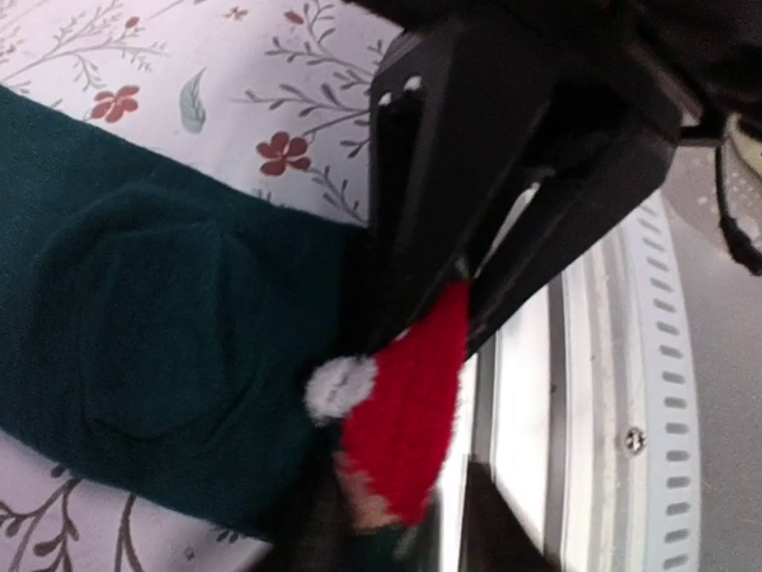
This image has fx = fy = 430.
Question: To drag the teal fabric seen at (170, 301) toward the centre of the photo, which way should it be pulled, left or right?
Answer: Right

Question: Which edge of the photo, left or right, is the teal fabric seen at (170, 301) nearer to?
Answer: Left

